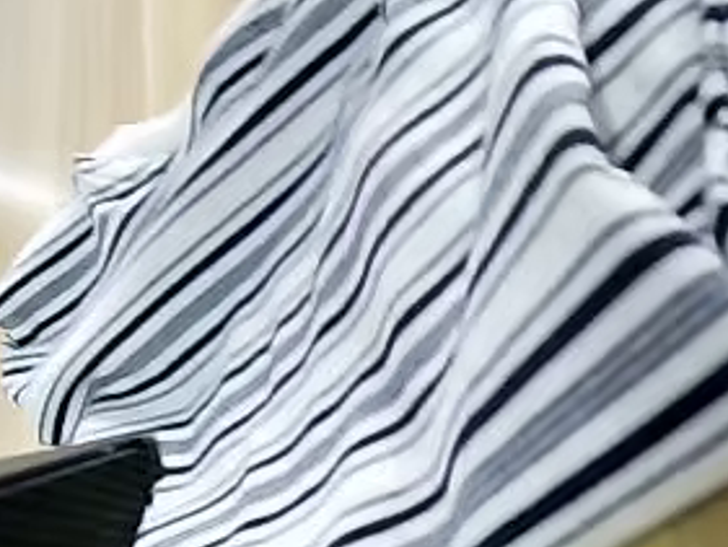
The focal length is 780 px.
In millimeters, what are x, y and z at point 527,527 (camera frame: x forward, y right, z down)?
(126, 27, 43)

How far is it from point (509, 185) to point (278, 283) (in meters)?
0.106

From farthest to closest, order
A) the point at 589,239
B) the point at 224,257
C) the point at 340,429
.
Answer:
the point at 224,257 > the point at 340,429 > the point at 589,239

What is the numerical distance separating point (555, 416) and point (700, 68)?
0.062 meters

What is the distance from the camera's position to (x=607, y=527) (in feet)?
0.384

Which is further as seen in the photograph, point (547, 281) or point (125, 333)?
point (125, 333)

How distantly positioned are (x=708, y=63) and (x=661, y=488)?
7.0 centimetres

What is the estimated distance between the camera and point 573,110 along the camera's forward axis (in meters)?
0.134

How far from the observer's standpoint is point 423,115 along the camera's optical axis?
187mm

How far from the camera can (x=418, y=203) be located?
180 millimetres

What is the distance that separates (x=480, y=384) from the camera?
0.138 metres

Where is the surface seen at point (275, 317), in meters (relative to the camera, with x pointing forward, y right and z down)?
(0.228, -0.024, 0.013)

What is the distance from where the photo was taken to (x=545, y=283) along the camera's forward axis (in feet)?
0.423

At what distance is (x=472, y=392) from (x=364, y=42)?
12.0cm

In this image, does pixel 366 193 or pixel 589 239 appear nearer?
pixel 589 239

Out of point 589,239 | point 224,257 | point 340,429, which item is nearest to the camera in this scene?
point 589,239

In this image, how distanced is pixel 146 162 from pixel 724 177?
231 mm

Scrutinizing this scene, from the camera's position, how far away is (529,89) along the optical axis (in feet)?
0.463

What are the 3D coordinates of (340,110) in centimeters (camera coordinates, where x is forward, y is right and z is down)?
(22.8, -0.5, -4.4)

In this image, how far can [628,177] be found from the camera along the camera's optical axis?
12.5 centimetres

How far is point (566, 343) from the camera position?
12.4 centimetres

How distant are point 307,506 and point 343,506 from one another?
1.5 centimetres

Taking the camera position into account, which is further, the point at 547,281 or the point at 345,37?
the point at 345,37
